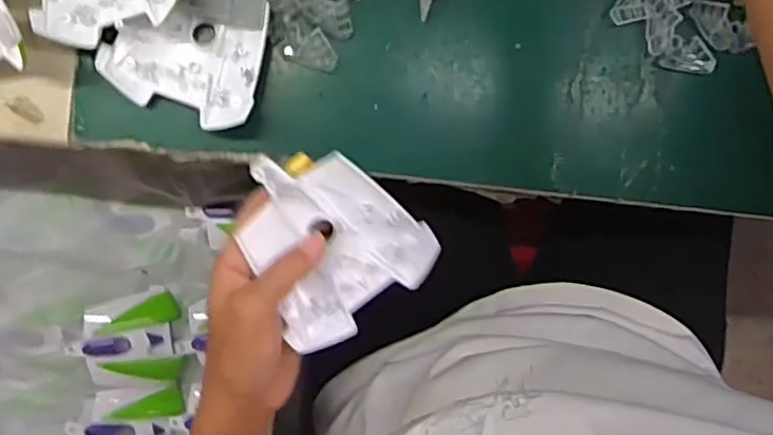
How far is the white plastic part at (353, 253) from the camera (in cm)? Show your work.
Opposite edges: (259, 155), (349, 338)
Physical span ≈ 11.6 cm
Span in the image = √((349 − 259)² + (338 − 155)²) = 204 px
Focal length ≈ 670 px
Depth = focal length × physical span ÷ span in the image = 670 × 11.6 ÷ 204 = 38.1 cm
